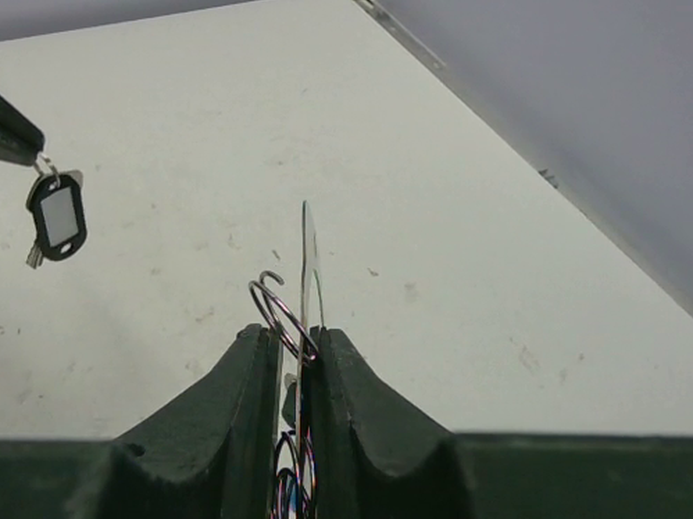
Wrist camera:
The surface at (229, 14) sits 787mm from the camera.
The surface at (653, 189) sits 677mm from the camera.
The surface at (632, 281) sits 656mm from the camera.
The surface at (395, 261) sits 586mm from the camera.
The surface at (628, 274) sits 663mm from the camera.
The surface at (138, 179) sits 569mm from the camera.
